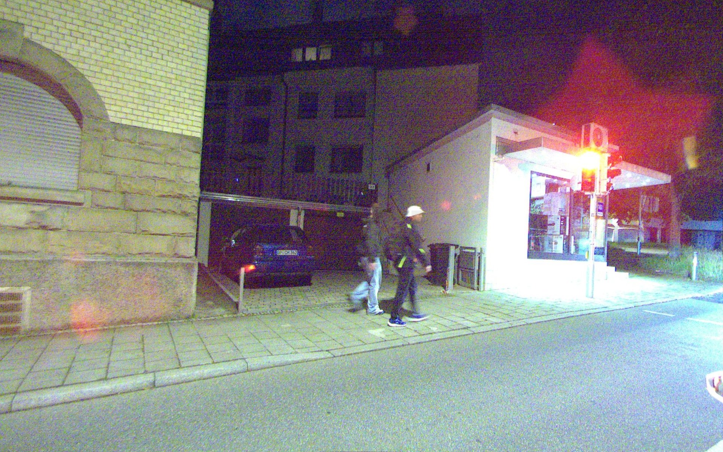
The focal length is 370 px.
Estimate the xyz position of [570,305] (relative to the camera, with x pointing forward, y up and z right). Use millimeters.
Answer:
(7210, -1497, 4083)

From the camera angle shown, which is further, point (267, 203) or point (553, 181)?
point (267, 203)

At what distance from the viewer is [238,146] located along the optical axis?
1959 centimetres

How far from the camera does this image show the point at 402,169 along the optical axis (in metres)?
14.9

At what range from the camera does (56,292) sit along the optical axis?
4789mm

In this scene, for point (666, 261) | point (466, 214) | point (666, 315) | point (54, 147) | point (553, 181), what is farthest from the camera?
point (666, 261)

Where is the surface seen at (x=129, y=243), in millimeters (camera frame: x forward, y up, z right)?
(5254, -241, -3268)

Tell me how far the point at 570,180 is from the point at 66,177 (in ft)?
33.4

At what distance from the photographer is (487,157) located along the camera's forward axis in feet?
29.5

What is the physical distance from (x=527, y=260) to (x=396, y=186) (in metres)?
6.93

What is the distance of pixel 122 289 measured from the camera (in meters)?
5.14

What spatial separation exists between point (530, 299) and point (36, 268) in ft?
26.7

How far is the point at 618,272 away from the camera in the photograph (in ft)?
39.1

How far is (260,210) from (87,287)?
25.1 ft

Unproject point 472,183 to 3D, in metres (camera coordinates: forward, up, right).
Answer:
(9.55, 1.04, 2.86)

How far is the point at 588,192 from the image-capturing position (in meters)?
8.51

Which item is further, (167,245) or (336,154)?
(336,154)

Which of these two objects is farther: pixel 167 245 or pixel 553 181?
pixel 553 181

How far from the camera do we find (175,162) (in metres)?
5.52

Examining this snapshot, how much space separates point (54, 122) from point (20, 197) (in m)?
1.07

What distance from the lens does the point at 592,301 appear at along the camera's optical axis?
7.71m

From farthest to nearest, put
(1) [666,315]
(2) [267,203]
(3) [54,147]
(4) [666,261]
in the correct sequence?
(4) [666,261] > (2) [267,203] > (1) [666,315] > (3) [54,147]

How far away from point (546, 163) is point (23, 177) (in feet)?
35.3
